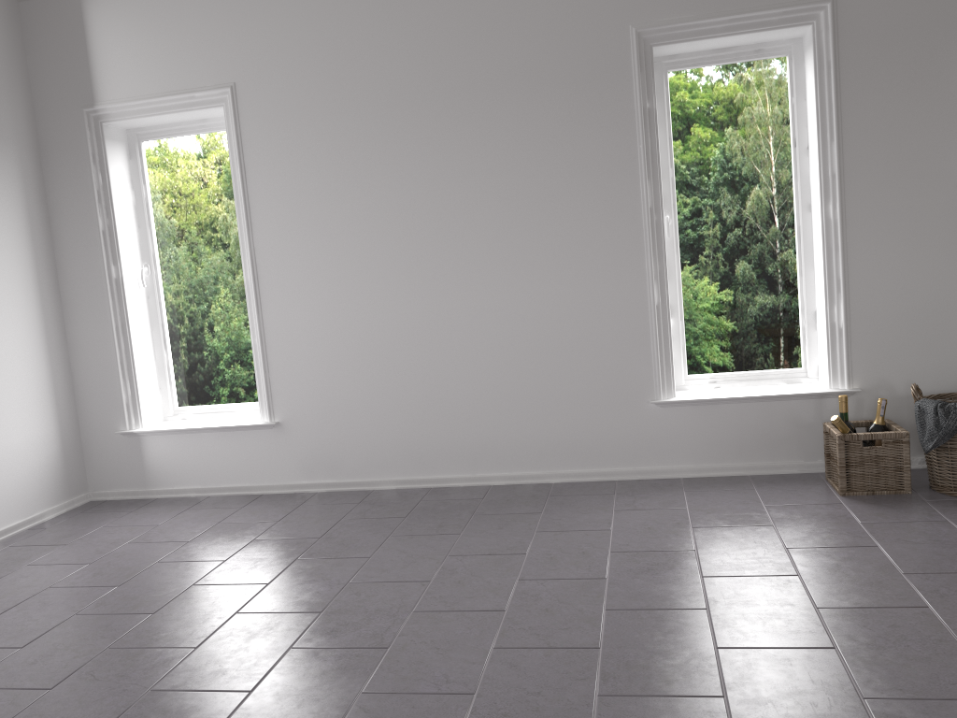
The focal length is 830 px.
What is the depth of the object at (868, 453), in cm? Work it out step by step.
Edges: (824, 458), (903, 458)
Actual size ≈ 32.8 cm
Size in pixels = 903 - 824 = 79 px
Depth = focal length × actual size / size in pixels = 830 × 32.8 / 79 = 344.6 cm
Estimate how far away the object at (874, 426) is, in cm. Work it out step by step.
Edges: (886, 399), (869, 447)
Actual size ≈ 21.9 cm
Size in pixels = √((886 - 869)² + (447 - 399)²) = 51 px
Depth = focal length × actual size / size in pixels = 830 × 21.9 / 51 = 356.4 cm
